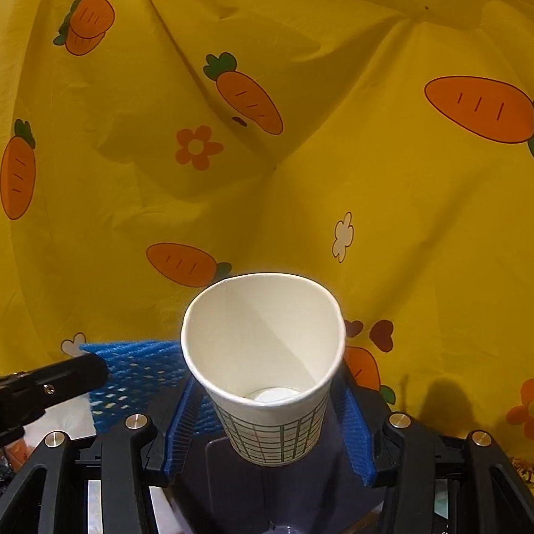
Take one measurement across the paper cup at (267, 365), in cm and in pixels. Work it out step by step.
Physical size ≈ 5.3 cm
Edge pixels: (210, 398), (344, 322)
Apparent size = √((344 - 210)² + (398 - 322)²) = 154 px
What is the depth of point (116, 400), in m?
0.137
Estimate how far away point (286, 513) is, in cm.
37.8
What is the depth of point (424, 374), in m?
0.340
